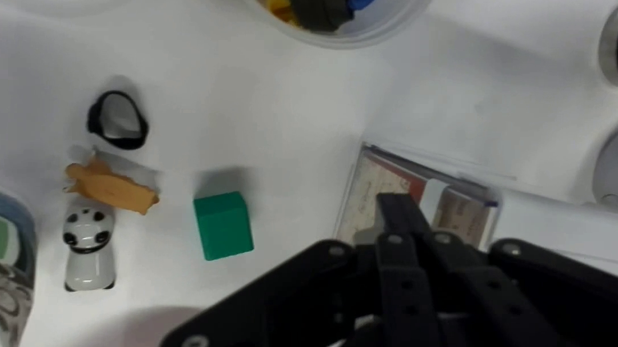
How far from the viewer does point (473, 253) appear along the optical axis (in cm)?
12.2

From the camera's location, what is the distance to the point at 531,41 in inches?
12.45

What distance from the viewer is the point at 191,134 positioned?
10.11 inches

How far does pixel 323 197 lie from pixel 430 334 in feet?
0.72

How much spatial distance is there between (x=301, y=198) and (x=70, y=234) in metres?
0.14

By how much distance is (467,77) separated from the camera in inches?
12.10

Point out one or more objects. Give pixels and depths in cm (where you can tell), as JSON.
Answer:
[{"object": "clear drawer", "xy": [359, 197]}, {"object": "green block", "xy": [223, 224], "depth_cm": 25.0}]

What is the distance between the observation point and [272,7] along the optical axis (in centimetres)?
19.9

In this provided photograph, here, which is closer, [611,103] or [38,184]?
[38,184]

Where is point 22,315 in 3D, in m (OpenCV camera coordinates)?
(-0.116, 0.058, 0.176)

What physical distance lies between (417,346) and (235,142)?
20.8 cm

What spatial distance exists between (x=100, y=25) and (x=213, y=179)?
0.11 metres

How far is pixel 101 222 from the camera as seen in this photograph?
0.24 metres

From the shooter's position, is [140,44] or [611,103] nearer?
[140,44]

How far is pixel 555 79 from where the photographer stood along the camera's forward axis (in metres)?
0.33

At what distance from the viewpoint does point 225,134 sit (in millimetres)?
263

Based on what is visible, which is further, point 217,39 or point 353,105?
point 353,105

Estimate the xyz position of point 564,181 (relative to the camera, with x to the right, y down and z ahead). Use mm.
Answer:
(229, 7, 369)
